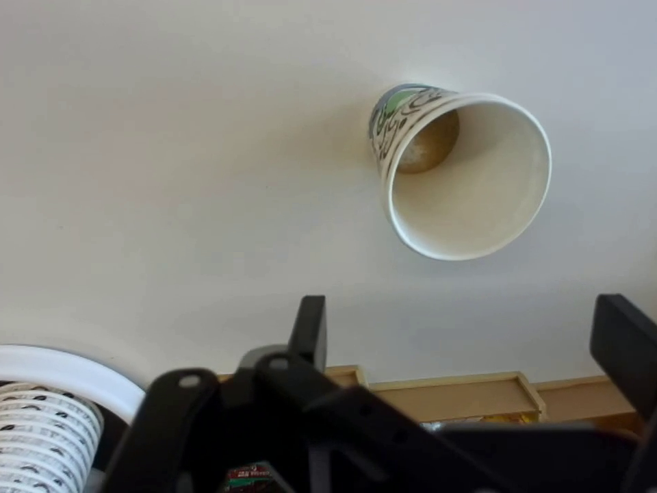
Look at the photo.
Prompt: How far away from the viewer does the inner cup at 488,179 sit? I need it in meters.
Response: About 0.304 m from the camera.

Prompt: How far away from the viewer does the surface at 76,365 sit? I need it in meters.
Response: About 0.397 m from the camera.

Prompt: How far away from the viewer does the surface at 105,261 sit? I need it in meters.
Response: About 0.379 m from the camera.

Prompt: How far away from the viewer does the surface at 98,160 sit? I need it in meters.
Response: About 0.344 m from the camera.

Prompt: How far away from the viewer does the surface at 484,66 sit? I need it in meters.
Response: About 0.346 m from the camera.

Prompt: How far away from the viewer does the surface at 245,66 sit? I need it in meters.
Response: About 0.328 m from the camera.

